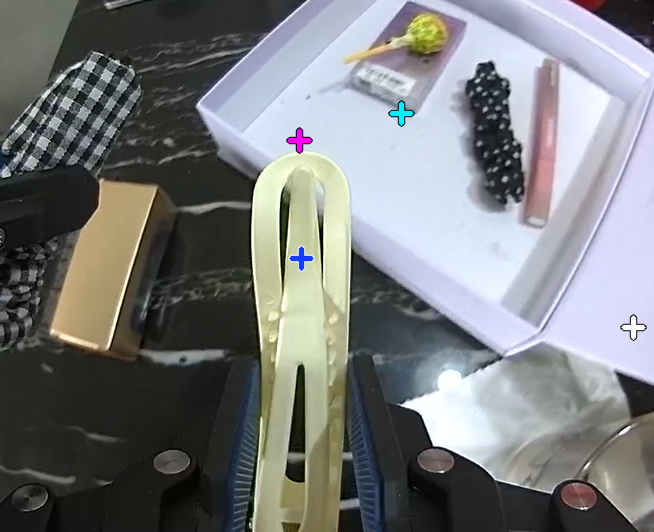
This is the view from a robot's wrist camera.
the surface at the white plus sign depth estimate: 166 millimetres.
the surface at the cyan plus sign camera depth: 301 millimetres.
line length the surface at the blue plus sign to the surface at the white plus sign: 150 millimetres.
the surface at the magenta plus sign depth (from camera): 301 millimetres.
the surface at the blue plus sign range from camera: 101 millimetres.
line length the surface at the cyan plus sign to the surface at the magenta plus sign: 70 millimetres.
